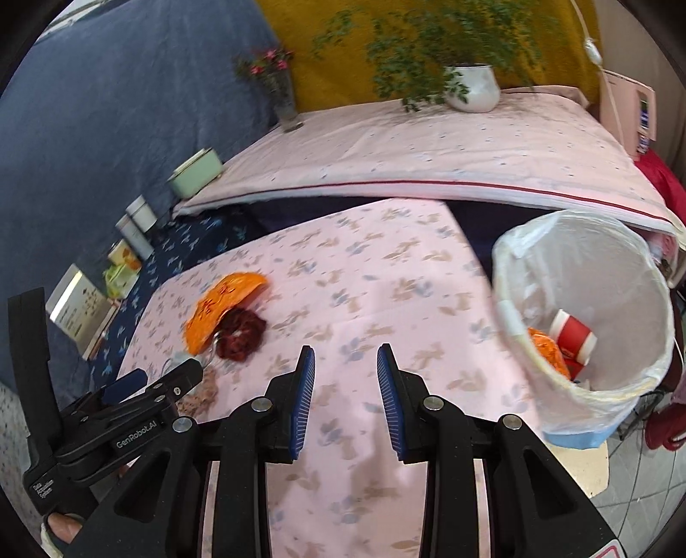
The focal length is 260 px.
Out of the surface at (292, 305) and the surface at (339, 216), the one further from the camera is the surface at (339, 216).
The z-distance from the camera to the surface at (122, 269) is 25.3 inches.
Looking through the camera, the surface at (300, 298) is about 13.3 inches away.
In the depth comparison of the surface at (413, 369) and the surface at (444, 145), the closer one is the surface at (413, 369).
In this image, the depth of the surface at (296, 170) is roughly 20.7 inches.
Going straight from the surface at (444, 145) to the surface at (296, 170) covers 12.3 inches.
